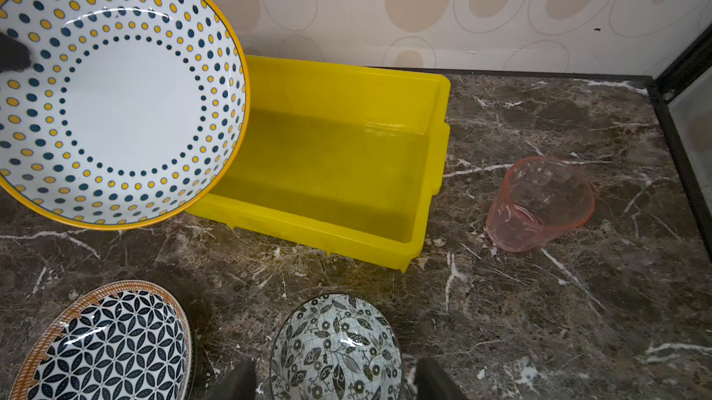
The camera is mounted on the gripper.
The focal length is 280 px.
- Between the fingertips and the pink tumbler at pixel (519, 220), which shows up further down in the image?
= the fingertips
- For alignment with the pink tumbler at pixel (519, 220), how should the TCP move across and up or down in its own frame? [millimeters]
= right by 192 / down by 46
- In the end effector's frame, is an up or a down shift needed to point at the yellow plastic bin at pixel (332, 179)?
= down
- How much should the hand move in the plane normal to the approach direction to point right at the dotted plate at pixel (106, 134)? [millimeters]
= left by 195 / up by 38
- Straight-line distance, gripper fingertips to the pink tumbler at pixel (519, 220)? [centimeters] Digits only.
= 27.4
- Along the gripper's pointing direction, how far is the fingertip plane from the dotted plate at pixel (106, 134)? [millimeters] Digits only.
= 184
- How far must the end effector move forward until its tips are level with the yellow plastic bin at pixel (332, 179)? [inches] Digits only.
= 13.5
